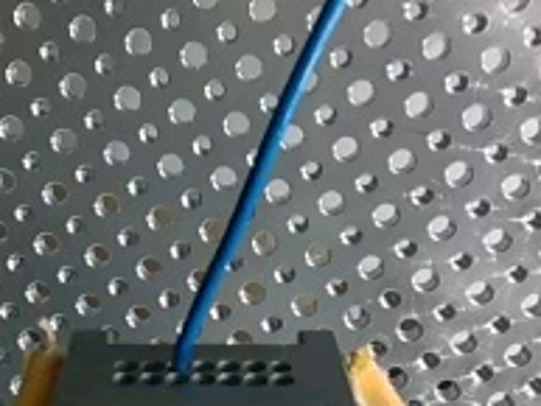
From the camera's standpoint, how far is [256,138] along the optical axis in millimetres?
304

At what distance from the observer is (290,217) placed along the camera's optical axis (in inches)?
12.21

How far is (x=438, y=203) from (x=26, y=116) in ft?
0.497

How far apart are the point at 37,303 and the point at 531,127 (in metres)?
0.191

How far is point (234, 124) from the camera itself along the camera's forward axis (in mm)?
304

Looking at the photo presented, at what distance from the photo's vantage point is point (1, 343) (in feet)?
1.051

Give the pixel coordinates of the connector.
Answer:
[206,393]

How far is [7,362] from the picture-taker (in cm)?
32.3

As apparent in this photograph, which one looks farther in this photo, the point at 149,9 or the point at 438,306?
the point at 438,306

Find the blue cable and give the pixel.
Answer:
(267, 155)

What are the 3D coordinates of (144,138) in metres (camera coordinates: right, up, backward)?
(-0.046, 0.023, -0.305)

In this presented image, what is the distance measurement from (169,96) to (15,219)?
2.94 inches

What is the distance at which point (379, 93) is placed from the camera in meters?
0.301

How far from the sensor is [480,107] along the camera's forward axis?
304 mm

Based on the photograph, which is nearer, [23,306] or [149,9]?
[149,9]

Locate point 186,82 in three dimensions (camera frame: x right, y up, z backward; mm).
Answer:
(-30, 42, -300)

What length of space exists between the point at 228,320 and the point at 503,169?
0.369 feet

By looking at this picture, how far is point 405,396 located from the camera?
324 millimetres
